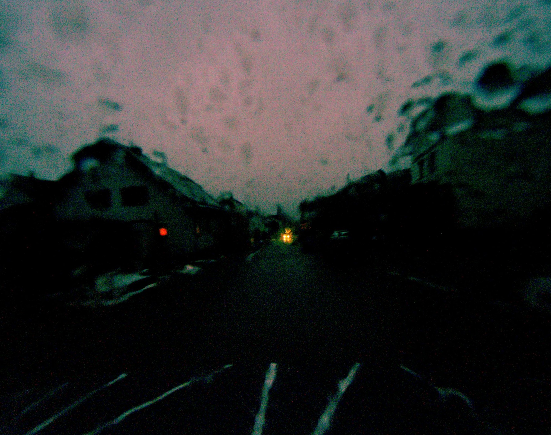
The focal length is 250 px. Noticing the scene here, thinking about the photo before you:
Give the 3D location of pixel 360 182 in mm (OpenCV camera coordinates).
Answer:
(15518, -6339, 46926)

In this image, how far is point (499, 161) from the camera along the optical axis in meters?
11.8

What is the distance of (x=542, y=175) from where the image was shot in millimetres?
11387

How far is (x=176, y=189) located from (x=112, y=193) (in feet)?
15.0

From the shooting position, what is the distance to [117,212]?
59.4 ft

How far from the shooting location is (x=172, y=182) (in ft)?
64.4

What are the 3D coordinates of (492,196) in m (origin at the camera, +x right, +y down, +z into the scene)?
(9.91, -0.95, 11.67)

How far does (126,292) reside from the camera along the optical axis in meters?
6.46

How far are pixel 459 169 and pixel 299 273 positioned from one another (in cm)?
906

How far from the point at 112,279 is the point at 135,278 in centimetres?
99

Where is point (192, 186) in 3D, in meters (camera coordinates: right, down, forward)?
(-9.14, -3.30, 27.19)

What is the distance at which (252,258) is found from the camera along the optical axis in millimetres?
18975

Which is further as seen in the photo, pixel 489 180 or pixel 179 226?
pixel 179 226

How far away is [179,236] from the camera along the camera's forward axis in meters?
18.1

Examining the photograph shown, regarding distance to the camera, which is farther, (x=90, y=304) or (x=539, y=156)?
(x=539, y=156)

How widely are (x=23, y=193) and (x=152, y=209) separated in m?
26.8

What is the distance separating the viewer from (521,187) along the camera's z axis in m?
11.4

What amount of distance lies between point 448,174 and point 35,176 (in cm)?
4997

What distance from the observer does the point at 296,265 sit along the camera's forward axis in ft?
48.2

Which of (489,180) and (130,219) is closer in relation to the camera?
(489,180)

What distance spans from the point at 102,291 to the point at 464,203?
1466 centimetres

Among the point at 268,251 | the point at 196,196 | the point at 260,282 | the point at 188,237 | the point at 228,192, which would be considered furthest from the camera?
the point at 228,192

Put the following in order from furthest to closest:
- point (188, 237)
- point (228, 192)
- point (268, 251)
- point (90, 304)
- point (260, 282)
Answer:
point (228, 192)
point (268, 251)
point (188, 237)
point (260, 282)
point (90, 304)
